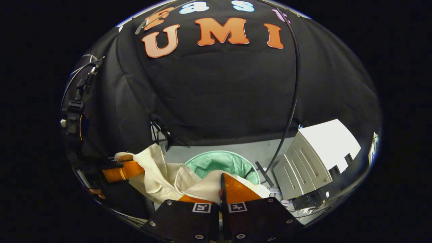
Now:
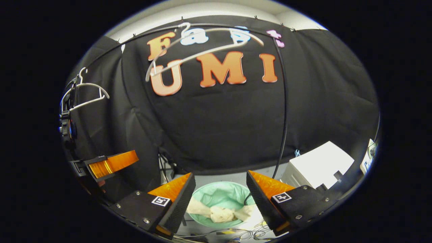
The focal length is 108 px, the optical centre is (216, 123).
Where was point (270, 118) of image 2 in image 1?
[275, 84]
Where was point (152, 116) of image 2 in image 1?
[145, 81]
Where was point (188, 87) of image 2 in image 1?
[184, 47]
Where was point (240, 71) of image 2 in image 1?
[243, 33]
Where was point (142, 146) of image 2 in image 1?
[133, 114]
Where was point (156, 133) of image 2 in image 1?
[148, 100]
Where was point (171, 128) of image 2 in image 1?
[164, 91]
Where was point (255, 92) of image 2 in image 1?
[260, 55]
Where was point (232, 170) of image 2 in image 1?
[232, 141]
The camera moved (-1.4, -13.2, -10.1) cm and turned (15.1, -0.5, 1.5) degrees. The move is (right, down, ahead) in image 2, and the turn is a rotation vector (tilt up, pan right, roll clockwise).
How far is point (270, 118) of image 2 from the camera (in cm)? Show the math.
Match in image 1: (275, 84)
Lens distortion: too large to triangulate
Depth ≈ 99.5 cm
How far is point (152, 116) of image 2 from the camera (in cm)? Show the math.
Match in image 1: (145, 81)
Lens distortion: too large to triangulate
Depth ≈ 98.2 cm
